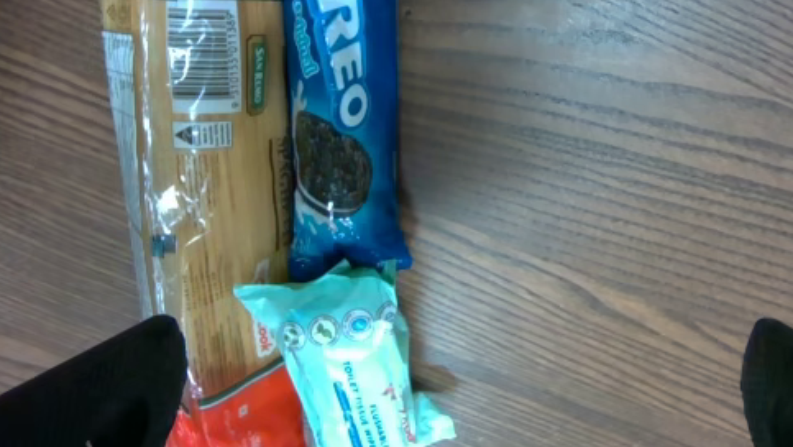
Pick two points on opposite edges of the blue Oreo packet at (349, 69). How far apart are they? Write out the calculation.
Physical span ~ 4.6 cm
Edges: (288, 71), (398, 69)
Span in the image = sqrt((398 - 288)**2 + (71 - 69)**2) = 110 px
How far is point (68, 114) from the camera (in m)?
0.260
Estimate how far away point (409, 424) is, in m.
0.263
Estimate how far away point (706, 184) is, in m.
0.266
